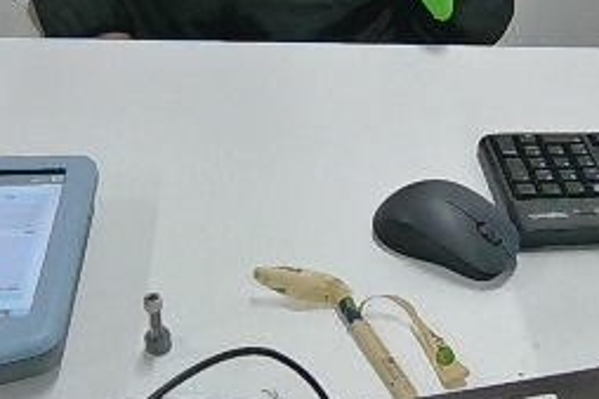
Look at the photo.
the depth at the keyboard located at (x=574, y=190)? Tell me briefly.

The estimated depth of the keyboard located at (x=574, y=190) from the camera is 81.5cm.

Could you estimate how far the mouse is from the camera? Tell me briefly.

The mouse appears at a camera distance of 75.4cm.

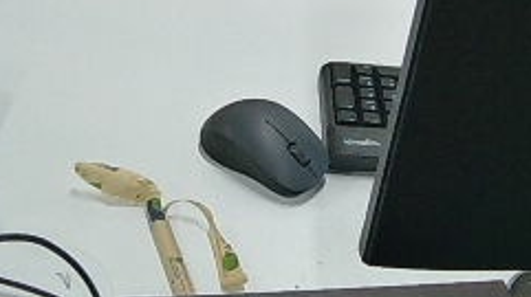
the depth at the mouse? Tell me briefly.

The estimated depth of the mouse from the camera is 76.4cm.

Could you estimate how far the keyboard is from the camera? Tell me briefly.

The keyboard appears at a camera distance of 84.4cm.

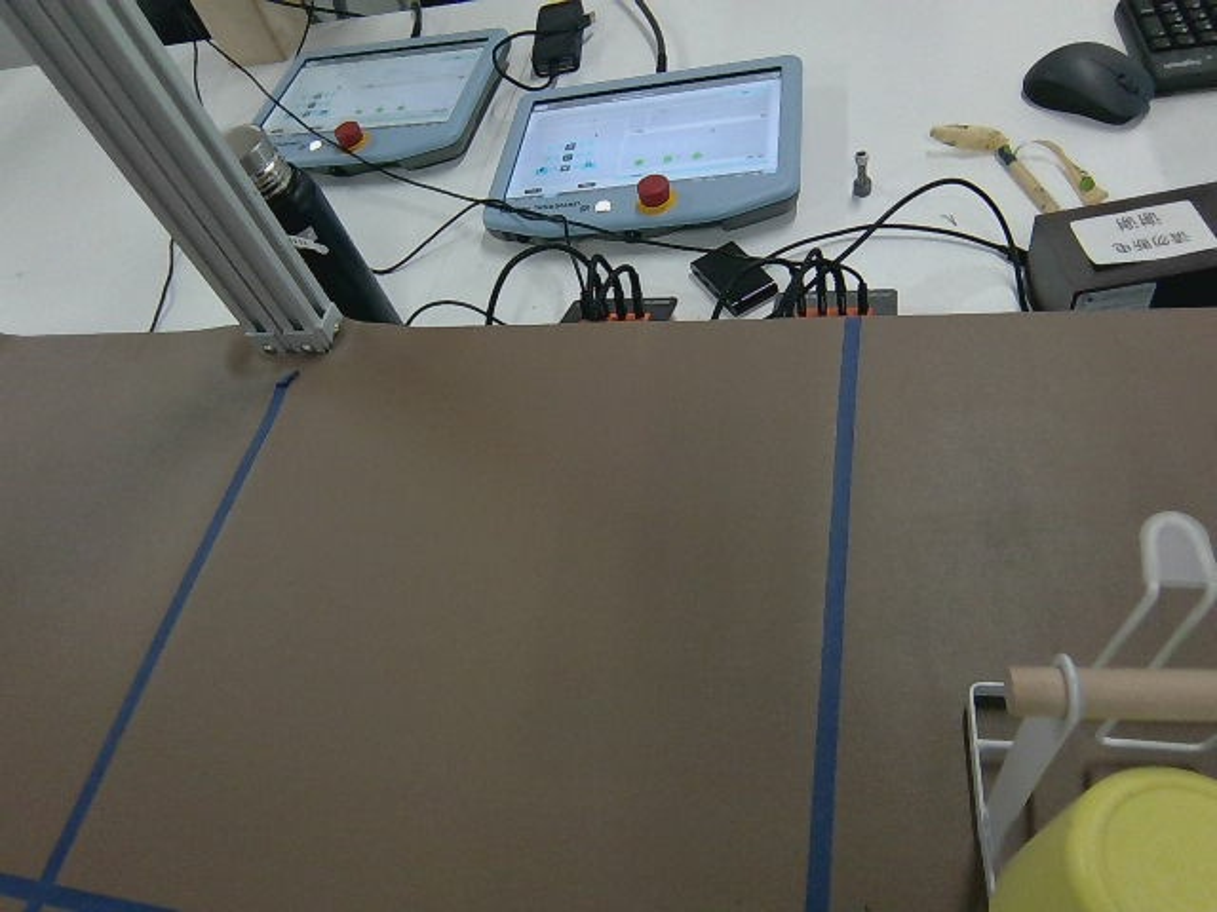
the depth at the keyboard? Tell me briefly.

The estimated depth of the keyboard from the camera is 77.6cm.

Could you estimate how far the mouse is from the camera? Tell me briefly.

The mouse appears at a camera distance of 75.4cm.

